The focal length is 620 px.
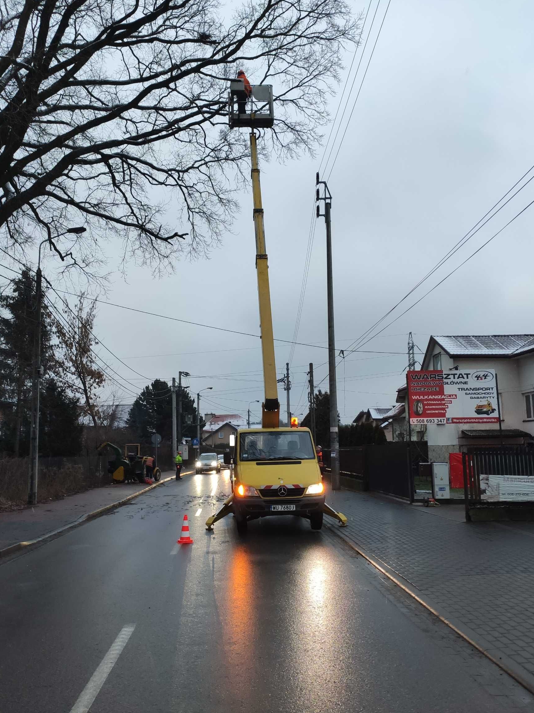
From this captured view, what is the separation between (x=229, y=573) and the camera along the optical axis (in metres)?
8.56

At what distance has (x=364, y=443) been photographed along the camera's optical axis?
45.6 m

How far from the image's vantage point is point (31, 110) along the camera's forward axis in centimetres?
1309

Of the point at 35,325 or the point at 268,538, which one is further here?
the point at 35,325

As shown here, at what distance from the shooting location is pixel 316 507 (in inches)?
471

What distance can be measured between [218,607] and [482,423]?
75.4ft

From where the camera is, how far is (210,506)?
19191 mm

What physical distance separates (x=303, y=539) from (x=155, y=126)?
12.2 m

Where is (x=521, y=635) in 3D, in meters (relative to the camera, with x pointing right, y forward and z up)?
(2.27, 5.55, -2.49)

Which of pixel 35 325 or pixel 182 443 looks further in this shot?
pixel 182 443

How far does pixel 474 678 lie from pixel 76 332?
33222 mm

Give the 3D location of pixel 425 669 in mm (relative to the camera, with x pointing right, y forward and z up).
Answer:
(1219, 4783, -2407)

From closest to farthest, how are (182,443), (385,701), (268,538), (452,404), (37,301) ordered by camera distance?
(385,701), (268,538), (37,301), (452,404), (182,443)

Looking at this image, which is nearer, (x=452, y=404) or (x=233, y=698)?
(x=233, y=698)

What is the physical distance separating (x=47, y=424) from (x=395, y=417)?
27.0 m

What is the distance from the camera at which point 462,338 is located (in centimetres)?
3500

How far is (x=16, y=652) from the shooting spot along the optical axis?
529cm

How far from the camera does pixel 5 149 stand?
1588 cm

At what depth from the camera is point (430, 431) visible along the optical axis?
33.6 m

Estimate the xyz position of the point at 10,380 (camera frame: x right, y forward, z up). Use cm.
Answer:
(-1393, 3388, -128)

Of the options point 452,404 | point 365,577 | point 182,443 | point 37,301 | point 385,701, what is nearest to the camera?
point 385,701

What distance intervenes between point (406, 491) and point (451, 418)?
3962mm

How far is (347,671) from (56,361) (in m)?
32.6
